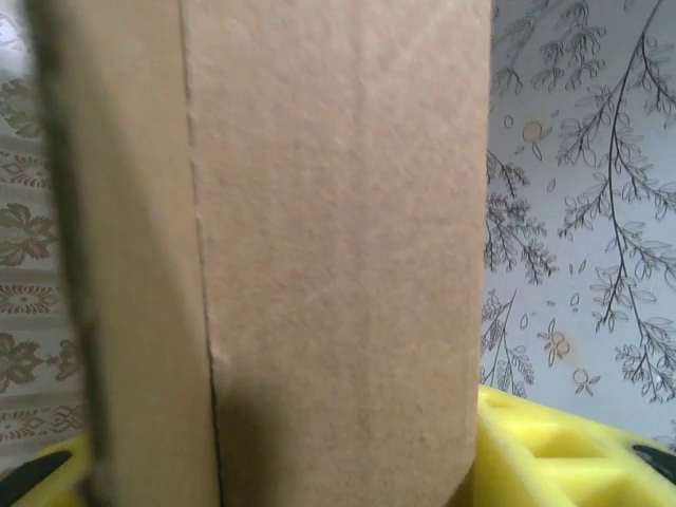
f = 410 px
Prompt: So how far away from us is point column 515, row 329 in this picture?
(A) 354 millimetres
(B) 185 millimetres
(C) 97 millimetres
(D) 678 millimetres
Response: (B) 185 millimetres

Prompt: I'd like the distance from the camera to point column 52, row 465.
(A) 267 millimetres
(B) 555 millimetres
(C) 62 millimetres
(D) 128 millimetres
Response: (C) 62 millimetres

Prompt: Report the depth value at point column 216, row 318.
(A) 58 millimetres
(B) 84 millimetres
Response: (A) 58 millimetres

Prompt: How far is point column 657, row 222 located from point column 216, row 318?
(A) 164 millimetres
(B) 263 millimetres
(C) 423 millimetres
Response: (A) 164 millimetres

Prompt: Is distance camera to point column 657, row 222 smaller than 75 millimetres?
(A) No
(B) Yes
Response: (A) No

